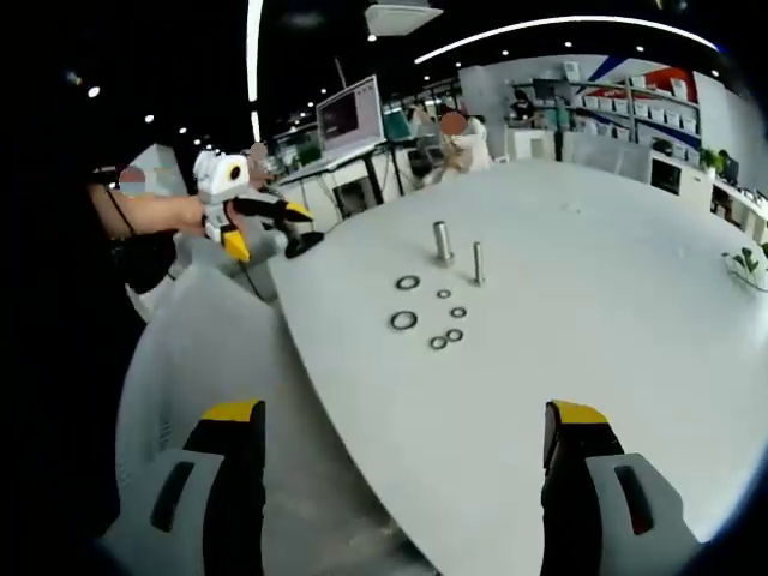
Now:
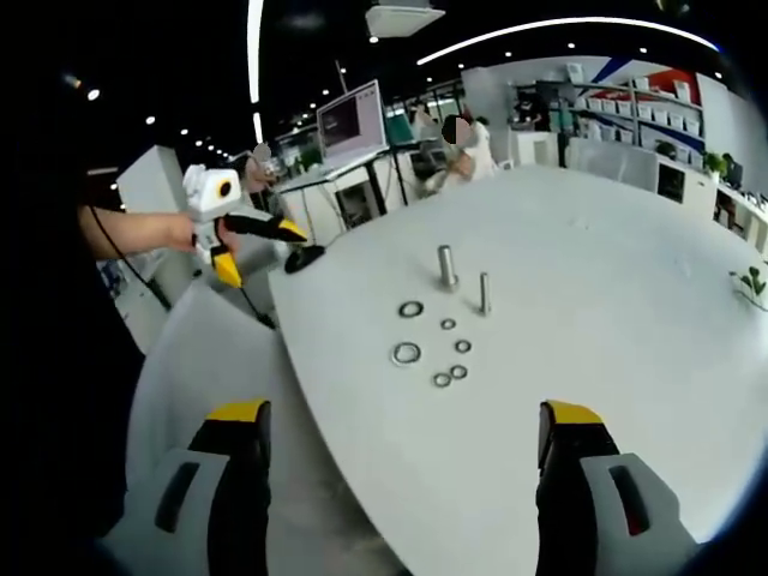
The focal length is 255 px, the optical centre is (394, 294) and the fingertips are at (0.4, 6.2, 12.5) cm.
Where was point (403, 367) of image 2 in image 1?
[400, 332]
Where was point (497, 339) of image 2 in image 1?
[492, 308]
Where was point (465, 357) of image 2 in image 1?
[460, 321]
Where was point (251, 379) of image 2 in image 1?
[251, 359]
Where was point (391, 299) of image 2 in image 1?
[389, 274]
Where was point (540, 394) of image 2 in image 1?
[538, 372]
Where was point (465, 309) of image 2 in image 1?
[460, 280]
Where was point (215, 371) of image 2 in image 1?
[216, 343]
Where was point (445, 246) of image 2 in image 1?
[440, 222]
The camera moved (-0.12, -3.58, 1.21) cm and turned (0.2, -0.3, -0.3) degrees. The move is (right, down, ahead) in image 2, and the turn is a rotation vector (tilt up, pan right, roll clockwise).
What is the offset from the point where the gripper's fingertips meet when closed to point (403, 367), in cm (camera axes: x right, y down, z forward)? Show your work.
In image 1: (400, 332)
Lens distortion: small
With the camera's turn undone = (400, 332) rotated by (-0.2, 0.3, 0.3) degrees = (401, 333)
Parallax in y = 333 - 367 = -34 px
Pixels from centre = 333 - 294 = 39 px
Depth = (focal length * move down - pixels from centre * move ahead) / parallax = (255 * (-3.58) - 39 * 1.21) / (-34) = (-912.9 - 47.19) / (-34) = -960.09 / (-34) = 28.2 cm
Right of the camera ≈ 1.0 cm
Down from the camera ≈ 8.3 cm
From the fingertips = (right, down, depth) - fingertips = (1.0, 8.3, 28.2) - (0.4, 6.2, 12.5) = (0.6, 2.1, 15.7) cm
Would closing now pinch that exact spot? no
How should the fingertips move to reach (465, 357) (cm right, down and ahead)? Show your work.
In image 1: (460, 321)
Lens distortion: small
With the camera's turn undone = (460, 321) rotated by (-0.2, 0.3, 0.3) degrees = (461, 322)
Parallax in y = 322 - 357 = -35 px
Pixels from centre = 322 - 294 = 28 px
Depth = (focal length * move down - pixels from centre * move ahead) / parallax = (255 * (-3.58) - 28 * 1.21) / (-35) = (-912.9 - 33.88) / (-35) = -946.78 / (-35) = 27.1 cm
Right of the camera ≈ 7.9 cm
Down from the camera ≈ 7.0 cm
From the fingertips = (right, down, depth) - fingertips = (7.9, 7.0, 27.1) - (0.4, 6.2, 12.5) = (7.5, 0.8, 14.6) cm
Would closing now pinch that exact spot? no
